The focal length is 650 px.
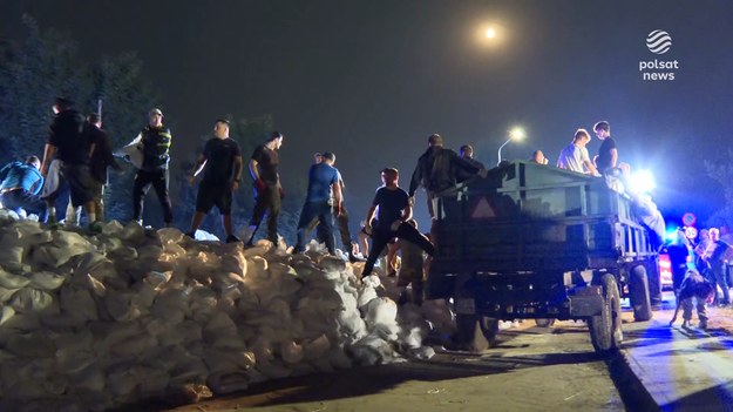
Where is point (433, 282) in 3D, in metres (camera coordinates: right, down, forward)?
(0.78, 0.89, 7.58)

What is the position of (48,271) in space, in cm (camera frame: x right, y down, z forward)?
(-242, 50, 494)

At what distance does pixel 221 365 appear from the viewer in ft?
17.6

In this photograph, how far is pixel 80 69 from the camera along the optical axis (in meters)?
25.5

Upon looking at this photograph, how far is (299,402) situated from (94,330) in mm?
1634

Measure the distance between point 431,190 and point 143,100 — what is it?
869 inches

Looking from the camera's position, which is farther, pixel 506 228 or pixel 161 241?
pixel 506 228

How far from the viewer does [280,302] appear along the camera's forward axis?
6051mm

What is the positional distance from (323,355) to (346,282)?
0.90m

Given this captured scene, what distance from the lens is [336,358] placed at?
20.5 feet

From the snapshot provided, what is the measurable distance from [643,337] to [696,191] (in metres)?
34.6

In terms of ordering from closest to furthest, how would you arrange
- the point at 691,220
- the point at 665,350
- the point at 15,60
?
the point at 665,350 → the point at 691,220 → the point at 15,60

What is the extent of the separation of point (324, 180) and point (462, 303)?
2.51 m

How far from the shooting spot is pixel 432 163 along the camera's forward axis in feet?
27.5

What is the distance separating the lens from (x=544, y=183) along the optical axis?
7.25 m

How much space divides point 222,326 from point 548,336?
568cm

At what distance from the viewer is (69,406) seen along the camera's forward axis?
173 inches

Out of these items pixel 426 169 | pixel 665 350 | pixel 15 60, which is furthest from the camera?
pixel 15 60

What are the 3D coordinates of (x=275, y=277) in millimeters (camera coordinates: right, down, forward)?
(-877, 686, 6215)

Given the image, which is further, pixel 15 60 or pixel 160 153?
pixel 15 60

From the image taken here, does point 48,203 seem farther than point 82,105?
No

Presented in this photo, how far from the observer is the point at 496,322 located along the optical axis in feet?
27.7

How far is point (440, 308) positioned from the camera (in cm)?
836
